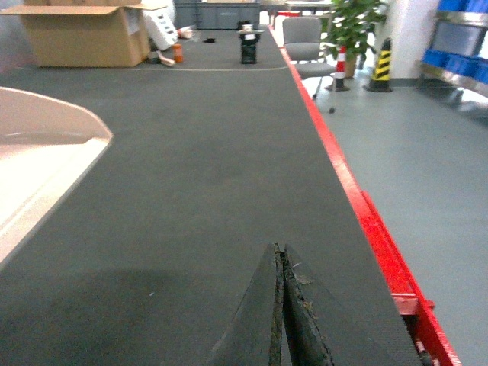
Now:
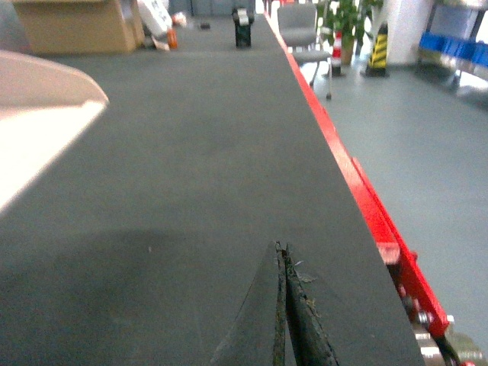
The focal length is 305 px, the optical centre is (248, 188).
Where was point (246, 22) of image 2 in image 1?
[252, 38]
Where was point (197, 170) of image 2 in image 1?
[201, 201]
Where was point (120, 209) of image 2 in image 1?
[121, 244]
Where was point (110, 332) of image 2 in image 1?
out of view
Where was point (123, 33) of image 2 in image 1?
[128, 48]
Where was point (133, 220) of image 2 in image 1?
[135, 258]
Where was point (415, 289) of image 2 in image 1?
[433, 345]
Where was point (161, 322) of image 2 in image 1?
out of view
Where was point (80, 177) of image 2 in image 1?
[80, 206]
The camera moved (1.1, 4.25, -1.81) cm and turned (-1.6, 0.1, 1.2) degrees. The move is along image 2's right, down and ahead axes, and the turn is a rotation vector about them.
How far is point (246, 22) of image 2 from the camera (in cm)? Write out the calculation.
Match in image 1: (252, 38)
Lens distortion: small
With the camera's turn undone = (252, 38) rotated by (1.6, -0.1, -1.2) degrees = (248, 27)
Disparity in y = 27 - 22 = 5 px, too small to triangulate
Depth by eye ≈ 146.1 cm
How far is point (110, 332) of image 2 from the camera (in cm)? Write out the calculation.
Match in image 1: out of view, so can't triangulate
Depth by eye ≈ 30.2 cm
